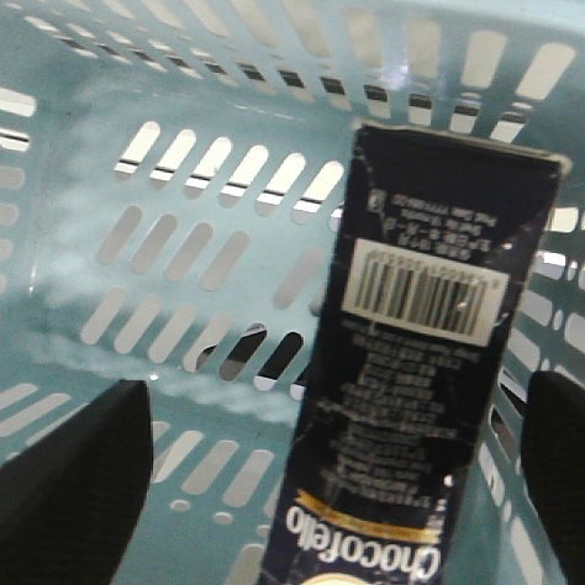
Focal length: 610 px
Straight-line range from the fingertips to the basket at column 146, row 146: 20.8 centimeters.
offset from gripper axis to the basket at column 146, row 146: Left 8.8 centimeters, then up 2.3 centimeters.
